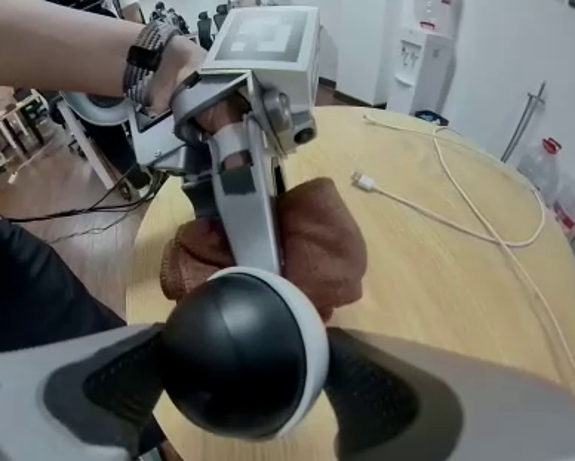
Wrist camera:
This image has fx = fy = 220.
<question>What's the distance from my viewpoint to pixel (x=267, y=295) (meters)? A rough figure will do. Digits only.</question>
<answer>0.09</answer>
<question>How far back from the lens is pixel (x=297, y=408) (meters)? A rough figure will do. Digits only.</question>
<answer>0.08</answer>
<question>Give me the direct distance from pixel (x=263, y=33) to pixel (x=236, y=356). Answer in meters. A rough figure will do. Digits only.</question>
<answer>0.17</answer>
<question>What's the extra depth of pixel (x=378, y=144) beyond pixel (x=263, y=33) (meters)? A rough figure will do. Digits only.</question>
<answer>0.23</answer>
